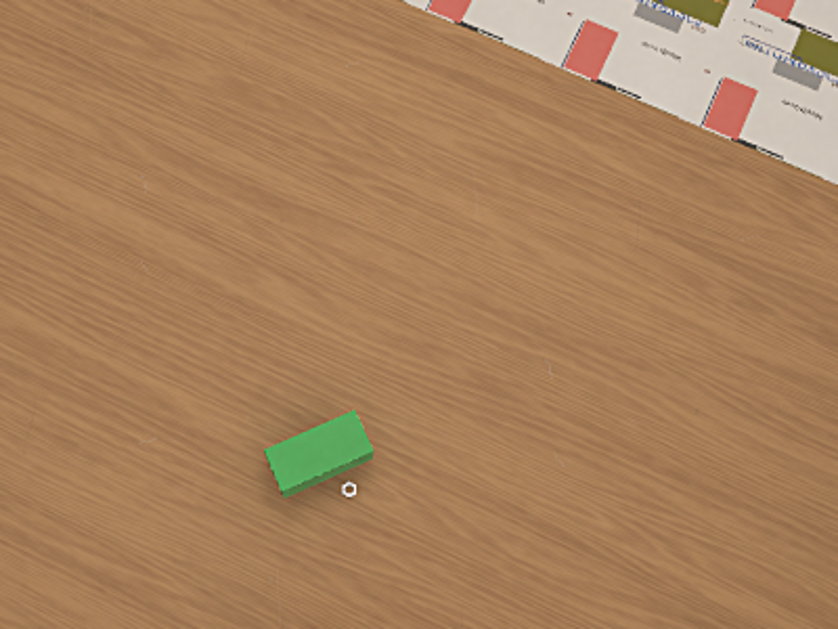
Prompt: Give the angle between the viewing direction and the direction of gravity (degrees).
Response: About 18°.

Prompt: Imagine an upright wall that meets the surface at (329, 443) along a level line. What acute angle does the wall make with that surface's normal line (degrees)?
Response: About 0°.

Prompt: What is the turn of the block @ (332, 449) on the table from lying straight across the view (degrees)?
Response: About 26°.

